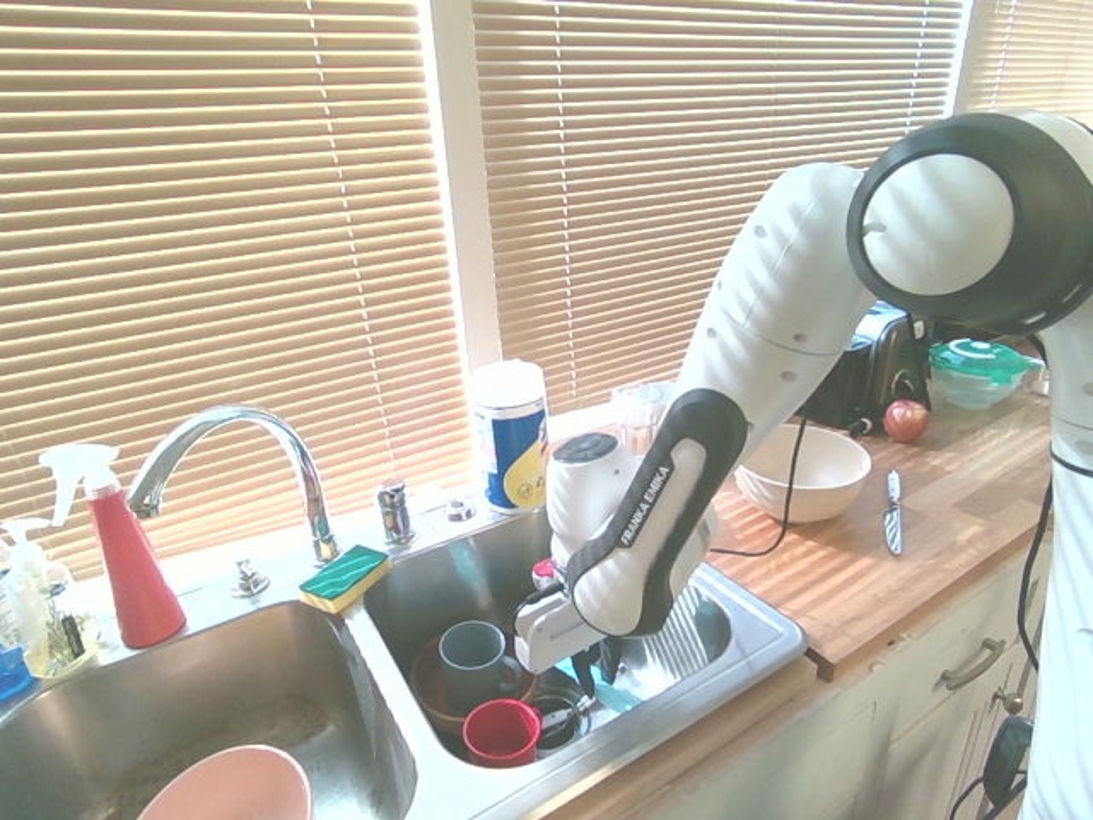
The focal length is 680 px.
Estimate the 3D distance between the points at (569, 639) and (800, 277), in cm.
48.0
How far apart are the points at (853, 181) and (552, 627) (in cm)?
52.4
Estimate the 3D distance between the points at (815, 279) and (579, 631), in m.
0.48
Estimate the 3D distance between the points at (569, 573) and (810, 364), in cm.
27.6
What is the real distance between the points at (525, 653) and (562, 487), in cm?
19.8
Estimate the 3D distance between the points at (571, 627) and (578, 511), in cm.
15.7
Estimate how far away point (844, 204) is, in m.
0.43
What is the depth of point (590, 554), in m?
0.58
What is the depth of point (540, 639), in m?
0.73
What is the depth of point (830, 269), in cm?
44.6
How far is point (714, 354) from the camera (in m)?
0.51
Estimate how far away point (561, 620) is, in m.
0.74
